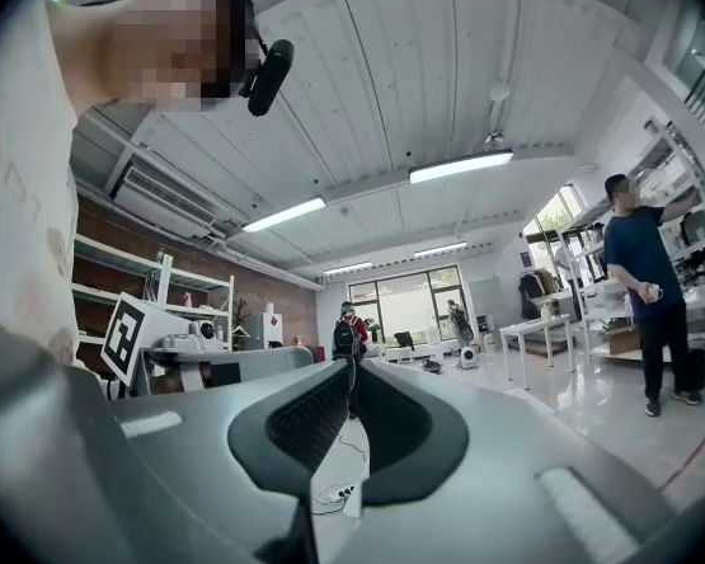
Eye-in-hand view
Range to the surface at x=347, y=294? Roughly is fine.
Somewhere near 578 centimeters.
Judge whether the surface at x=192, y=314 lies more than 100 centimeters away from the camera. Answer yes or no.
yes
Where along the depth axis is the surface at x=357, y=88, counting from the camera? Roughly is fine.
Looks like 114 centimeters.
I want to know how far the surface at x=475, y=216 is from the surface at x=452, y=280. Roughly is fine.
Roughly 223 centimeters in a straight line.
Am I right that the surface at x=452, y=280 is closer to the camera than the surface at x=291, y=244, or not? Answer yes or no.
no
farther from camera: the surface at x=496, y=263 than the surface at x=475, y=216? Answer yes or no.
yes
need distance the surface at x=347, y=294 to the surface at x=192, y=314
Roughly is fine.
Estimated: 405 centimeters.
From the surface at x=357, y=88, how far is the surface at x=291, y=244? Roughly is fine.
~313 centimeters
